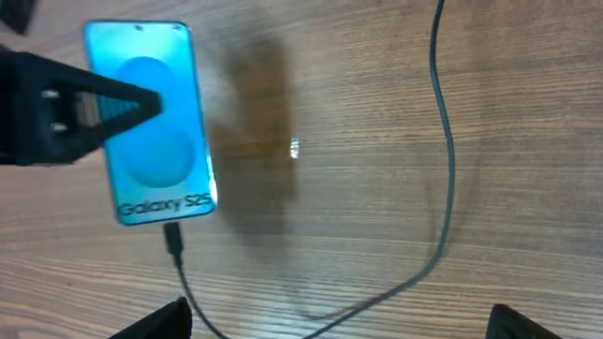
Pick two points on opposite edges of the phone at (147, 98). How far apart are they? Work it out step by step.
Actual size ~ 13.8 cm
Edges: (135, 22), (167, 219)
Apparent size = sqrt((167 - 135)**2 + (219 - 22)**2) = 200 px
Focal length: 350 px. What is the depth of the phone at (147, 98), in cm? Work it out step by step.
Depth = focal length * actual size / apparent size = 350 * 13.8 / 200 = 24.1 cm
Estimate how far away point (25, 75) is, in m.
0.20
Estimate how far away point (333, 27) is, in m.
0.30
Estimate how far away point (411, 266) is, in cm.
30.0
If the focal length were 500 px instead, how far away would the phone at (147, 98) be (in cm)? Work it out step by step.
Depth = focal length * actual size / apparent size = 500 * 13.8 / 200 = 34.5 cm
